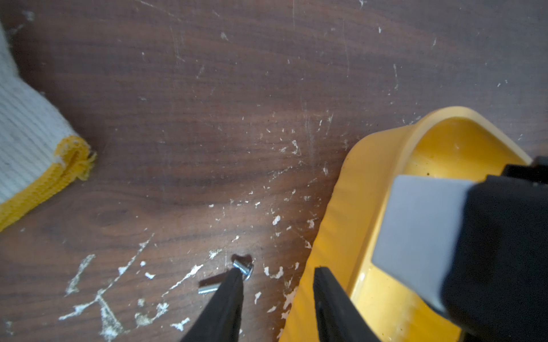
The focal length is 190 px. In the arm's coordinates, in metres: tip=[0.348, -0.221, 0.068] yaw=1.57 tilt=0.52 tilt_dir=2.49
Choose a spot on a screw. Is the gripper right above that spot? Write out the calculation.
Screw: pixel (248, 272)
Spot straight below the gripper: (252, 234)
Offset right in the image ≈ -0.004 m
Offset up in the image ≈ -0.025 m
Image right, in the arm's axes = (cos(yaw), sin(yaw)) = (cos(1.57), sin(1.57)) = (0.001, 1.000)
Image up, in the arm's axes = (-sin(yaw), cos(yaw)) = (-1.000, 0.001)
Move = offset right * image right + offset up * image up = -0.004 * (0.001, 1.000) + (-0.025) * (-1.000, 0.001) = (0.025, -0.004) m
Goal = tip + move = (0.348, -0.221) + (0.025, -0.004) = (0.373, -0.225) m
Distance to move = sqrt(0.025^2 + (-0.004)^2) = 0.025 m
Lined up (within 0.02 m)? 0.025 >= 0.02, so no
